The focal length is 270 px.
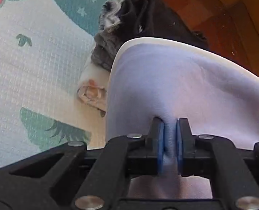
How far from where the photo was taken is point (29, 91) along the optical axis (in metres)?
0.343

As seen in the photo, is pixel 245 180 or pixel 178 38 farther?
pixel 178 38

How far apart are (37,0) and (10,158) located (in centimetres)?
26.4

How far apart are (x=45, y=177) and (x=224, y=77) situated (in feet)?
0.448

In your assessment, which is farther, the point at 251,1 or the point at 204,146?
the point at 251,1

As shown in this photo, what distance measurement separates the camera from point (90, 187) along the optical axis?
0.073 metres

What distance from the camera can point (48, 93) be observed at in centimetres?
36.5

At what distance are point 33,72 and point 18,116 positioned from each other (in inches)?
2.84

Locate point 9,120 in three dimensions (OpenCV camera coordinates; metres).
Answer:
(-0.146, 0.023, 0.306)

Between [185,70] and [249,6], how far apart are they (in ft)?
4.952

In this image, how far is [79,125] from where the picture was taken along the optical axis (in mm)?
383

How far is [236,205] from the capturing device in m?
0.060

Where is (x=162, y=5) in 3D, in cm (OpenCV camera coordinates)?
(4.6, -14.2, 36.5)

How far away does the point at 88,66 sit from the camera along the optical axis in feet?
1.300

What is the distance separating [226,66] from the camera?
0.173 metres

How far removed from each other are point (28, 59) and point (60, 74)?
5.6 centimetres

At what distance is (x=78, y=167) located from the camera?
0.091m

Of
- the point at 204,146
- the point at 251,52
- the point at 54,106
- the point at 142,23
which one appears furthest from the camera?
the point at 251,52

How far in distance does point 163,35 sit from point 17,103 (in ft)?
0.713

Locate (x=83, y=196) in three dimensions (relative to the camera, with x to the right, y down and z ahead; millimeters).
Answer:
(-13, 25, 69)

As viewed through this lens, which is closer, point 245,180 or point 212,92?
point 245,180

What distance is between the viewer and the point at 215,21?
1193 mm

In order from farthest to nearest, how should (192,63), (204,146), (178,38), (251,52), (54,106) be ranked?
(251,52) → (178,38) → (54,106) → (192,63) → (204,146)
